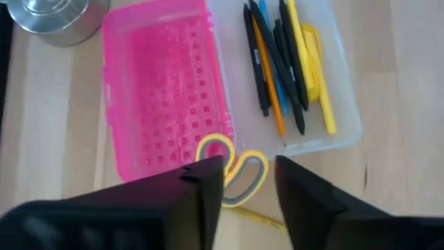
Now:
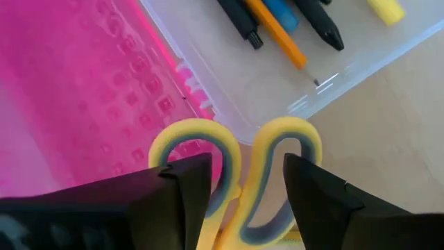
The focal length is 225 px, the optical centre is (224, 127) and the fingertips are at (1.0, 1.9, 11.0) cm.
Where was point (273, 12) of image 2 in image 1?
[279, 102]
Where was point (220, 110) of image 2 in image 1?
[235, 139]
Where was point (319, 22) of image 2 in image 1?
[298, 118]
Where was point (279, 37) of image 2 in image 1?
[276, 116]
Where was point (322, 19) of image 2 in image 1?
[299, 117]
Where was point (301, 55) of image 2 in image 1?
[283, 129]
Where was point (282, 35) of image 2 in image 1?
[278, 115]
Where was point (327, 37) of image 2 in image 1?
[299, 127]
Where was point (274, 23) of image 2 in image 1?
[277, 108]
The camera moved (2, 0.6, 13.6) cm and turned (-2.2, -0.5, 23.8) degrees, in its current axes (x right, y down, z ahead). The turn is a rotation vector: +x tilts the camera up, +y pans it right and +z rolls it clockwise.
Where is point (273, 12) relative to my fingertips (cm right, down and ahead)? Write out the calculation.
Match in image 1: (279, 102)
Lens distortion: small
With the camera's turn undone = (279, 102) rotated by (2.2, 0.5, -23.8) degrees = (265, 73)
Disparity in y = 73 - 12 = 61 px
Pixels from centre = 73 - 127 = -54 px
Depth = (focal length × move down - pixels from centre × move ahead) / disparity = (225 × 0.6 - (-54) × 13.6) / 61 = (135 - (-734.4)) / 61 = 869.4 / 61 = 14.3 cm
Right of the camera = (x - centre x) × depth / focal length = (273 - 224) × 14.3 / 225 = 3.1 cm
Down from the camera = (y - centre y) × depth / focal length = (12 - 127) × 14.3 / 225 = -7.3 cm
Offset = (right, down, depth) - fingertips = (3.1, -7.3, 14.3) - (1.0, 1.9, 11.0) = (2.1, -9.2, 3.3) cm
Is that point where the fingertips would close? no
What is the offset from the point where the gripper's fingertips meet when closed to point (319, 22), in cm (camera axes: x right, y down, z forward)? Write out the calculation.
Match in image 1: (298, 118)
Lens distortion: small
With the camera's turn undone = (298, 118) rotated by (2.2, 0.5, -23.8) degrees = (289, 80)
Disparity in y = 80 - 22 = 58 px
Pixels from centre = 80 - 127 = -47 px
Depth = (focal length × move down - pixels from centre × move ahead) / disparity = (225 × 0.6 - (-47) × 13.6) / 58 = (135 - (-639.2)) / 58 = 774.2 / 58 = 13.3 cm
Right of the camera = (x - centre x) × depth / focal length = (319 - 224) × 13.3 / 225 = 5.6 cm
Down from the camera = (y - centre y) × depth / focal length = (22 - 127) × 13.3 / 225 = -6.2 cm
Offset = (right, down, depth) - fingertips = (5.6, -6.2, 13.3) - (1.0, 1.9, 11.0) = (4.6, -8.1, 2.3) cm
Is that point where the fingertips would close? no
